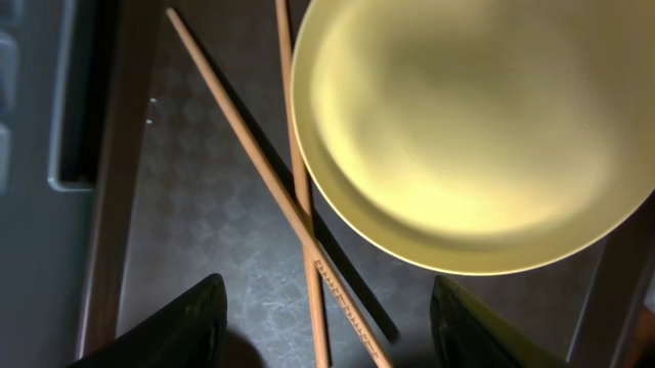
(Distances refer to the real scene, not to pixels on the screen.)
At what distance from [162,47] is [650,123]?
0.864 feet

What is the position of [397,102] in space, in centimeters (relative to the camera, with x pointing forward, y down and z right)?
(18.3, -4.4, 4.0)

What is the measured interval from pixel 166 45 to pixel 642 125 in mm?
260

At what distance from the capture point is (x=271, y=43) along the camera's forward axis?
187 millimetres

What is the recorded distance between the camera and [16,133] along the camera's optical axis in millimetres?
156

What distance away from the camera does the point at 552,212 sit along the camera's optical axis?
6.90 inches

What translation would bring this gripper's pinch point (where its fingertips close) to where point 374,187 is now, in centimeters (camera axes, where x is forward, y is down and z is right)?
(9.4, -3.2, 2.8)

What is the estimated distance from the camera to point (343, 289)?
0.597ft

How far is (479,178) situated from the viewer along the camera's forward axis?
18.2 cm

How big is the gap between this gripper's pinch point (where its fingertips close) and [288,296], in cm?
11.3

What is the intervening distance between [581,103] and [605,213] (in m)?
0.057

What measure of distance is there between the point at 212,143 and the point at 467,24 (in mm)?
156

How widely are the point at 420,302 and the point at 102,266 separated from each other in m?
0.197

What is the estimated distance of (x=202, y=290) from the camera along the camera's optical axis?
0.265 ft

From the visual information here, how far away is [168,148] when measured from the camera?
0.658ft

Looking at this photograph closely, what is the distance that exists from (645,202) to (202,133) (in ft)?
0.793

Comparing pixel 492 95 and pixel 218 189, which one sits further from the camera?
pixel 218 189

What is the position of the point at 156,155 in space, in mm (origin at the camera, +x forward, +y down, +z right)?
(202, -16, -103)

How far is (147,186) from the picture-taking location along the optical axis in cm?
20.4

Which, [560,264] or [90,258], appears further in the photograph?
[90,258]

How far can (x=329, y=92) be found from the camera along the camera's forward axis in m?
0.184

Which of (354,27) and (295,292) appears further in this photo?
(295,292)

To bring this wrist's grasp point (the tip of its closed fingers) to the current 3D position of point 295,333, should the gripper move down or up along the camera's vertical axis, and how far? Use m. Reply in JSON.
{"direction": "down", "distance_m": 0.058}

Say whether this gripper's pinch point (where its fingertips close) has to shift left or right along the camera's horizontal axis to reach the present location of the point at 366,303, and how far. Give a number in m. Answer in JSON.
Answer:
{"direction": "right", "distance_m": 0.025}

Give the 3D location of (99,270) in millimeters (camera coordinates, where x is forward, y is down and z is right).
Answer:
(208, 56, -142)
